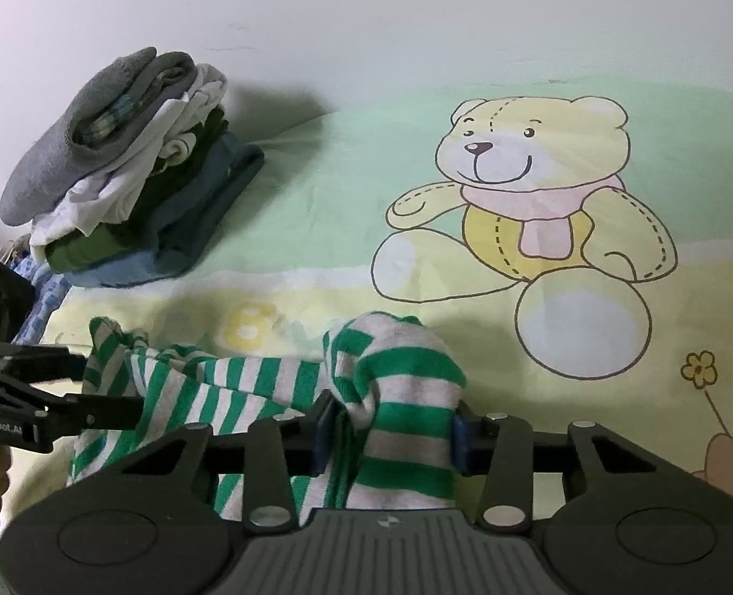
1. The spot at pixel (378,436) — depth?
4 inches
2. Of the spot at pixel (141,275) and the spot at pixel (120,160), which is a longer way from the camera?
The spot at pixel (141,275)
3. Compute the norm of the vector from the spot at pixel (378,436) to the spot at pixel (120,160).
11 inches
4. How much extra depth does the spot at pixel (246,193) have over the spot at pixel (613,81)?
4 inches
5. How far does the camera sit from the spot at pixel (703,155)?
7 inches
6. At what distance from the camera does the spot at pixel (414,184) appear?
11 inches
7. How long would a straight line from the spot at pixel (703,155) to the spot at pixel (613,81) be?
5 inches
8. What is the direct line distance between the spot at pixel (141,275) and the spot at pixel (414,184)?
10 inches
